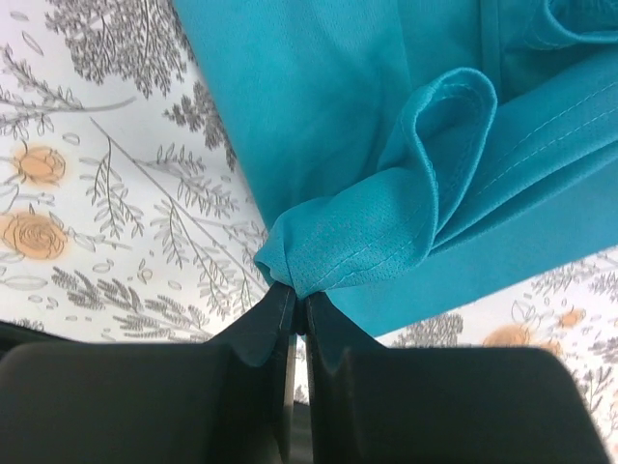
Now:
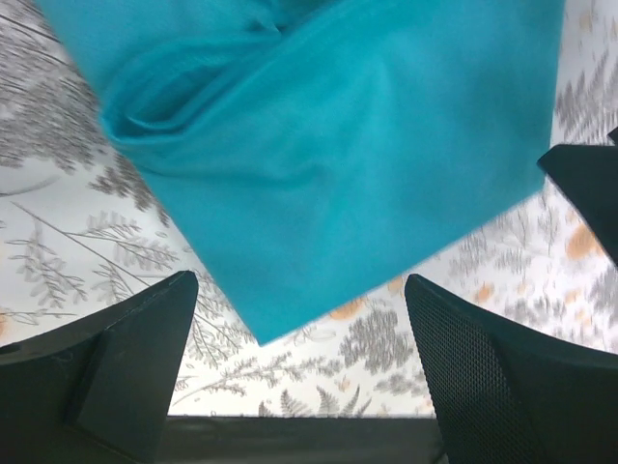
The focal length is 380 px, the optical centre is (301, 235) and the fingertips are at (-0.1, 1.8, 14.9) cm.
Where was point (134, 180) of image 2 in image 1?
[208, 114]
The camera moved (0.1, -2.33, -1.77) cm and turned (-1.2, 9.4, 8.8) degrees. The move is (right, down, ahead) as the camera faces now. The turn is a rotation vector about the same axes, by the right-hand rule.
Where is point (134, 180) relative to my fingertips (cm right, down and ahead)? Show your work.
Match in image 1: (208, 114)
Lens distortion: small
Corrected for the turn = (208, 114) rotated by (1.2, -9.4, -8.8) degrees = (118, 119)
Shift in y = 119 − 180 = -61 px
Pixels from centre = 119 − 235 = -116 px
Depth = (focal length × move down − pixels from centre × move ahead) / shift = (380 × (-2.33) − (-116) × (-1.77)) / (-61) = (-885.4 − 205.32) / (-61) = -1090.72 / (-61) = 17.9 cm
Right of the camera = (x − centre x) × depth / focal length = (134 − 301) × 17.9 / 380 = -7.9 cm
Down from the camera = (y − centre y) × depth / focal length = (180 − 235) × 17.9 / 380 = -2.6 cm
Offset = (right, down, depth) − fingertips = (-7.9, -2.6, 17.9) − (-0.1, 1.8, 14.9) = (-7.8, -4.4, 3.0) cm
If I closed now, would that point be between the fingertips? no
